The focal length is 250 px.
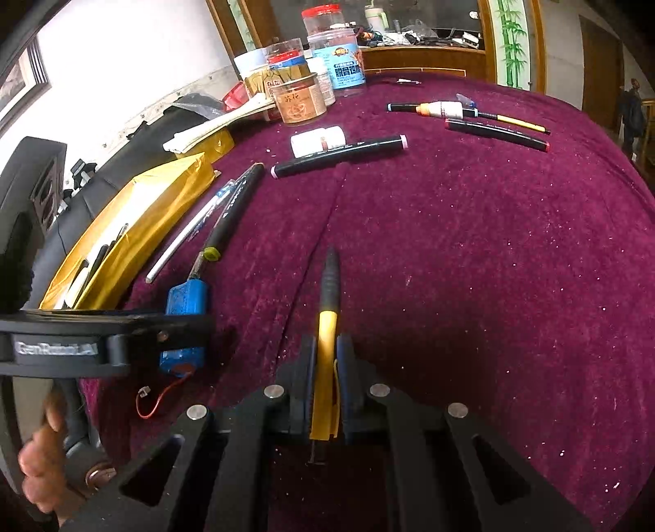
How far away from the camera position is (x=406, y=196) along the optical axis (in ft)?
0.629

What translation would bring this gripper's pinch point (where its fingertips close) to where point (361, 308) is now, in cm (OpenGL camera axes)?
(1.9, 1.8, -1.1)

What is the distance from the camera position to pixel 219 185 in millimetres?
296

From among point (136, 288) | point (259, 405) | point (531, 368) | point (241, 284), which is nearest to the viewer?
point (259, 405)

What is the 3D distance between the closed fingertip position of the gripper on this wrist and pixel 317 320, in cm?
1.8

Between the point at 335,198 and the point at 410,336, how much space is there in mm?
136

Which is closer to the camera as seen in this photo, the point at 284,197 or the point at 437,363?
the point at 437,363

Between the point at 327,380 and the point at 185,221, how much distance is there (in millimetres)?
257

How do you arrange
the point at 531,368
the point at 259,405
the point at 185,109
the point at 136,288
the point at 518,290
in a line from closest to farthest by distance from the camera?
the point at 259,405
the point at 531,368
the point at 518,290
the point at 136,288
the point at 185,109

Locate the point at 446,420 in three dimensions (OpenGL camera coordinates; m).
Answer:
(0.036, -0.044, -0.061)

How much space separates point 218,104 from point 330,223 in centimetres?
140.9

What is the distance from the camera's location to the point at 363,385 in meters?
0.084

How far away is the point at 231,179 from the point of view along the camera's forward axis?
277mm

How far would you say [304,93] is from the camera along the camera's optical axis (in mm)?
325

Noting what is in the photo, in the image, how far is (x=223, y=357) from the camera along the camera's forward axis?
140 millimetres

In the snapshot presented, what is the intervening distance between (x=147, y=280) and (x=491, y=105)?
23.28 inches

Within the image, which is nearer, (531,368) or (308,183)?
(531,368)

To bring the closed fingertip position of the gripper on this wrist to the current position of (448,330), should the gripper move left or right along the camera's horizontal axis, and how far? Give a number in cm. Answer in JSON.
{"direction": "right", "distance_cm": 6.3}

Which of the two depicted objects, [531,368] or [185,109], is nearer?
[531,368]

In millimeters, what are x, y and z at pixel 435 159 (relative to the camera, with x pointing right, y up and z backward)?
(111, 118, -218)

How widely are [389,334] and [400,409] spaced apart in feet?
0.198

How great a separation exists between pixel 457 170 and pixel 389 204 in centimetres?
8.8

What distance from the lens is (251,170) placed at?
0.873ft

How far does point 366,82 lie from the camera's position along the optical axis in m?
0.474

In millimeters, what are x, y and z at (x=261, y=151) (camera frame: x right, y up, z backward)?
(-96, 183, -332)

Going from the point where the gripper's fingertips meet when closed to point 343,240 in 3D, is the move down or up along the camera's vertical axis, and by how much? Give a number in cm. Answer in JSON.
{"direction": "up", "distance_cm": 6.1}

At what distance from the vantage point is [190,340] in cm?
11.7
